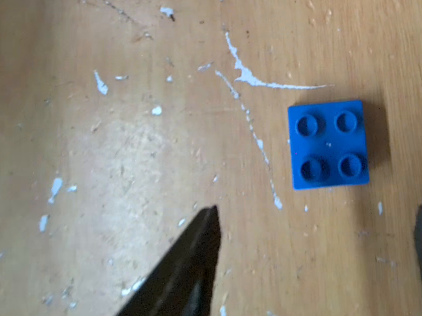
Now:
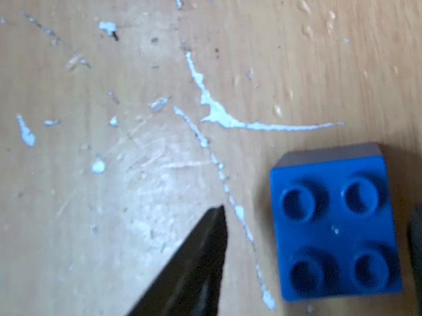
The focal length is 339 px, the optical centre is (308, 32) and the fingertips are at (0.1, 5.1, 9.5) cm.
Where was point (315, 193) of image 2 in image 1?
[317, 119]
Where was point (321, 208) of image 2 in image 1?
[321, 129]
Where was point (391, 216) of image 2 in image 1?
[364, 135]
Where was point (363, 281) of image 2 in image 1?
[346, 172]
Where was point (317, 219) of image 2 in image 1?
[318, 135]
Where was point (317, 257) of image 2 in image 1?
[317, 159]
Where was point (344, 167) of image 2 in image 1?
[336, 105]
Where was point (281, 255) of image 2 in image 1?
[294, 160]
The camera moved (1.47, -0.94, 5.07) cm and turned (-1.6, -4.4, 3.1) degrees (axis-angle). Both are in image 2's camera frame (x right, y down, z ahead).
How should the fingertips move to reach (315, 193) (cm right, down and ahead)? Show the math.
Same point in image 1: (317, 119)
Lens distortion: small
Without the rotation = (317, 119) rotated by (1.6, 4.4, -3.1) degrees = (347, 108)
Parallax in y = 108 - 193 = -85 px
Pixels from centre = 108 - 32 = 76 px
Depth = (focal length × move down - pixels from centre × move ahead) / parallax = (339 × (-0.94) - 76 × 5.07) / (-85) = (-318.66 - 385.32) / (-85) = -703.98 / (-85) = 8.3 cm
Right of the camera ≈ 0.2 cm
Down from the camera ≈ 3.7 cm
Offset = (right, down, depth) - fingertips = (0.2, 3.7, 8.3) - (0.1, 5.1, 9.5) = (0.1, -1.4, -1.2) cm
Between the fingers? maybe
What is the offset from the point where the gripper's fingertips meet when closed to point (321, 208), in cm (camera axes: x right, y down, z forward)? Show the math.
Same point in image 1: (321, 129)
Lens distortion: small
Without the rotation = (321, 129) rotated by (1.6, 4.4, -3.1) degrees = (352, 118)
Parallax in y = 118 - 208 = -90 px
Pixels from centre = 118 - 32 = 86 px
Depth = (focal length × move down - pixels from centre × move ahead) / parallax = (339 × (-0.94) - 86 × 5.07) / (-90) = (-318.66 - 436.02) / (-90) = -754.68 / (-90) = 8.4 cm
Right of the camera ≈ 0.3 cm
Down from the camera ≈ 4.1 cm
Offset = (right, down, depth) - fingertips = (0.3, 4.1, 8.4) - (0.1, 5.1, 9.5) = (0.2, -1.0, -1.1) cm
Between the fingers? maybe
